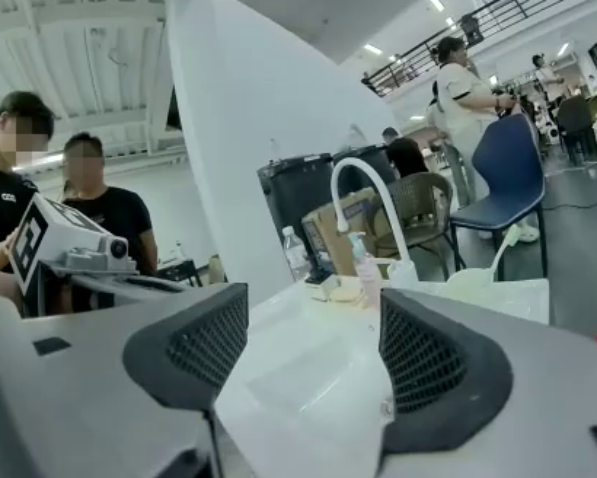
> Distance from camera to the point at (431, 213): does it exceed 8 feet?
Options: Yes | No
No
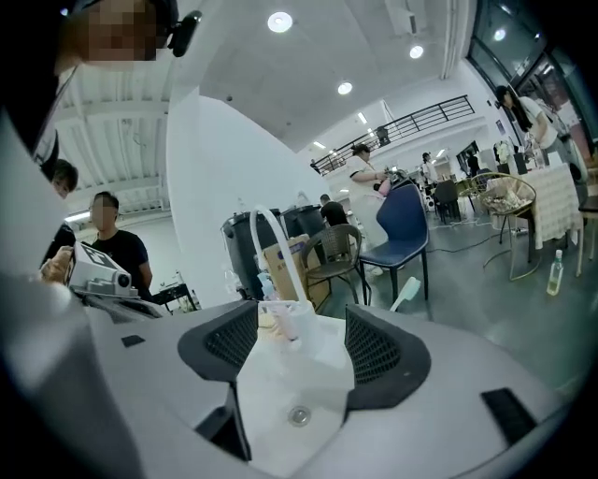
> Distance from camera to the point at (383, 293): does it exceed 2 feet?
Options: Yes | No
Yes
